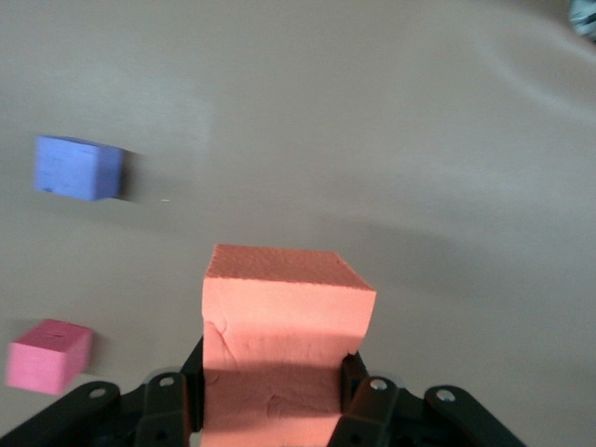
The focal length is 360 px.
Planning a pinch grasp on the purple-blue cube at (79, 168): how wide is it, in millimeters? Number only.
61
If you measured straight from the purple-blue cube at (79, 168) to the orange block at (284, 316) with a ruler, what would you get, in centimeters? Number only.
35.7
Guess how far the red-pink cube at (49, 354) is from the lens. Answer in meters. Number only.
0.420
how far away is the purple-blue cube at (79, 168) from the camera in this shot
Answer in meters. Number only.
0.378
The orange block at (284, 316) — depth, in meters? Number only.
0.121
